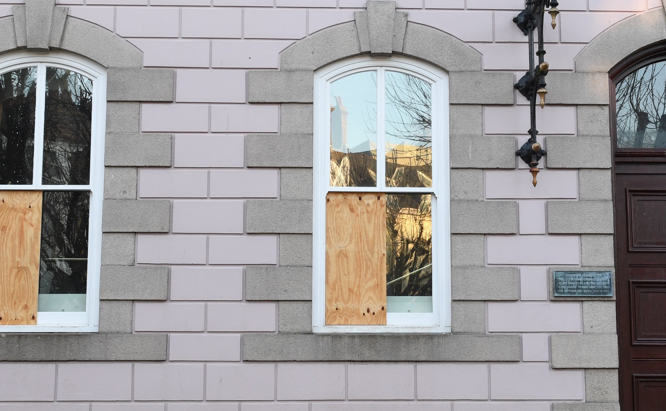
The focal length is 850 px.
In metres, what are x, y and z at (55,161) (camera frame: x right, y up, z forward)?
(-2.54, 0.41, 7.80)

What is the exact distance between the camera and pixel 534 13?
7.25 meters

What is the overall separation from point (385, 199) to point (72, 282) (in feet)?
9.61

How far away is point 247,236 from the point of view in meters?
7.57

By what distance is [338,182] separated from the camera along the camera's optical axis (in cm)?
782

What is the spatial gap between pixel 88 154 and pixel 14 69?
3.49ft

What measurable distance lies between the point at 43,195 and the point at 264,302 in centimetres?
225

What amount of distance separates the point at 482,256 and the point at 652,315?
172cm

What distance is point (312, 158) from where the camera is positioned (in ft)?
25.1

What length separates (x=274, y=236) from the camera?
7.56m

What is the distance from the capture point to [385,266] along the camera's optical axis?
25.3 ft

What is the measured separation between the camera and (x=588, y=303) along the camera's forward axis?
7.55 m

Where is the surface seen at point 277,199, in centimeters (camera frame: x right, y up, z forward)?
(-50, 6, 759)

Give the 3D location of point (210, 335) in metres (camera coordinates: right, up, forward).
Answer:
(-1.07, -1.13, 7.51)

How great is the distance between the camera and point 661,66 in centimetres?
809

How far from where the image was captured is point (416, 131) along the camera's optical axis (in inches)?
310

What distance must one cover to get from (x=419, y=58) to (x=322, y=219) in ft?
5.67

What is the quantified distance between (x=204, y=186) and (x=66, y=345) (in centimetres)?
182
